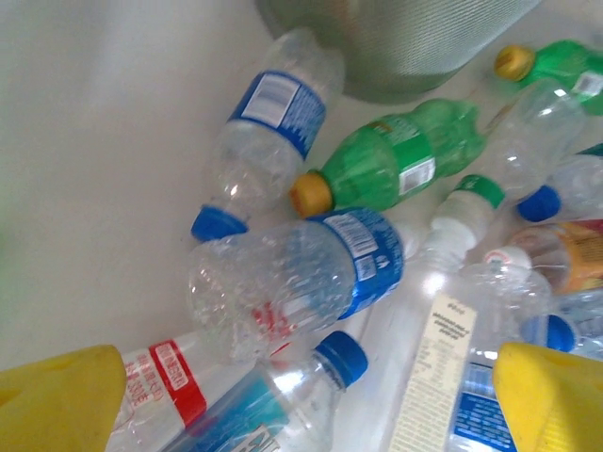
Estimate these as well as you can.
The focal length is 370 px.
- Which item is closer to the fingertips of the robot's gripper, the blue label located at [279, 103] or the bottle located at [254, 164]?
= bottle
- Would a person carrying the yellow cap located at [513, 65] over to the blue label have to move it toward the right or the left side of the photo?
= left
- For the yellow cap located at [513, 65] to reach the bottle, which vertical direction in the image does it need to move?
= down
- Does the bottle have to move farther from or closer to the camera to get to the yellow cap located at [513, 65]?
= farther
